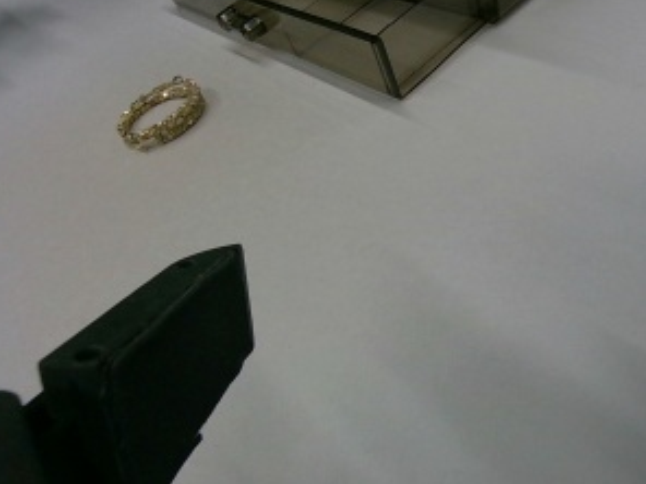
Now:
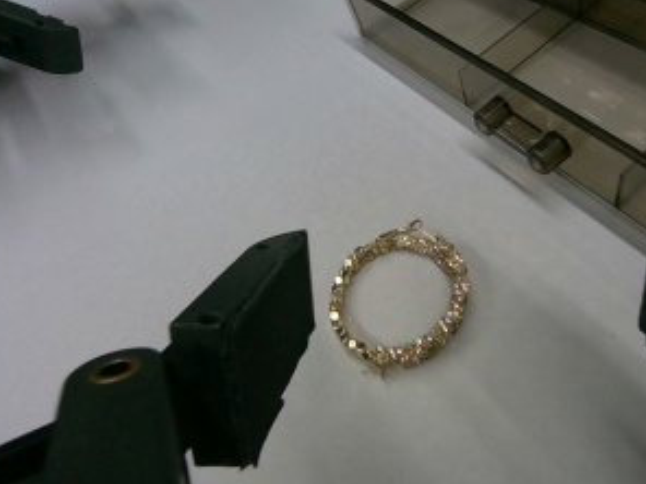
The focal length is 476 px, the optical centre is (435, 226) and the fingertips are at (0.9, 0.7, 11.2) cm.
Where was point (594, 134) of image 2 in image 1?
[270, 6]
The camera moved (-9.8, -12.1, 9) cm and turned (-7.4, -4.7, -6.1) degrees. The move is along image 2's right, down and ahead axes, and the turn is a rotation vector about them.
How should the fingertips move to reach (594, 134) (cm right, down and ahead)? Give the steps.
Match in image 1: (270, 6)
Lens distortion: small
With the camera's turn undone = (270, 6) rotated by (7.4, 4.7, 6.1) degrees = (331, -83)
Disparity in x = 331 - 594 = -263 px
Pixels from centre = 331 - 435 = -104 px
Depth = (focal length * move right - pixels from centre * move ahead) / disparity = (476 * (-9.8) - (-104) * 9) / (-263) = (-4664.8 - (-936)) / (-263) = -3728.8 / (-263) = 14.2 cm
Right of the camera = (x - centre x) * depth / focal length = (594 - 435) * 14.2 / 476 = 4.7 cm
Down from the camera = (y - centre y) * depth / focal length = (134 - 226) * 14.2 / 476 = -2.7 cm
From the fingertips = (right, down, depth) - fingertips = (4.7, -2.7, 14.2) - (0.9, 0.7, 11.2) = (3.8, -3.4, 3.0) cm
Between the fingers? no
